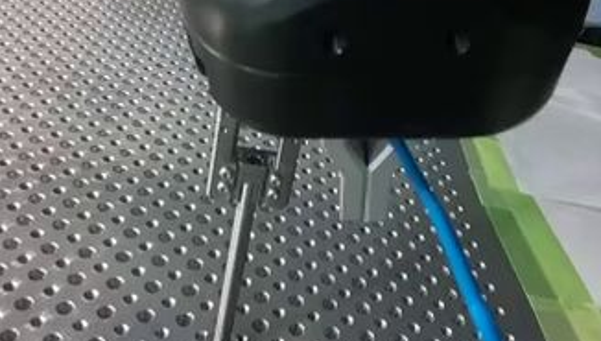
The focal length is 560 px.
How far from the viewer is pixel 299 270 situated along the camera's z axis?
344 millimetres

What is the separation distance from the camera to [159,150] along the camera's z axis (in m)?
0.414

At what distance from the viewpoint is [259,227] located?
370mm

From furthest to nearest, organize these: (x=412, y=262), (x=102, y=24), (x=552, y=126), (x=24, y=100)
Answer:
(x=552, y=126)
(x=102, y=24)
(x=24, y=100)
(x=412, y=262)

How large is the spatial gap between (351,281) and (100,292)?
0.472ft

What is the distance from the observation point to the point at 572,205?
465 mm

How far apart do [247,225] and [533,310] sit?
0.221 meters

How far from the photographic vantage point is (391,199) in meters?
0.419

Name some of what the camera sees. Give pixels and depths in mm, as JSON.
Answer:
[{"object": "metal forked clip", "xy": [247, 163], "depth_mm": 212}, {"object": "thin post", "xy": [229, 273], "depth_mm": 248}]

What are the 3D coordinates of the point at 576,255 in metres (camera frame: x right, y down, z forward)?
(0.205, 0.063, 0.410)

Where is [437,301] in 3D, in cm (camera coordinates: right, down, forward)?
(8.5, 8.1, 34.4)

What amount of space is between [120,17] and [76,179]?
270 mm

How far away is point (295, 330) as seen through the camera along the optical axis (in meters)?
0.311

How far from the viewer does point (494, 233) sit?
413mm

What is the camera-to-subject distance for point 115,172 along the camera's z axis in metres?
0.388

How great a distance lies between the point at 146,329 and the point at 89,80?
261 millimetres

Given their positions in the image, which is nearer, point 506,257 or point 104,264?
point 104,264

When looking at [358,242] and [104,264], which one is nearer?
[104,264]
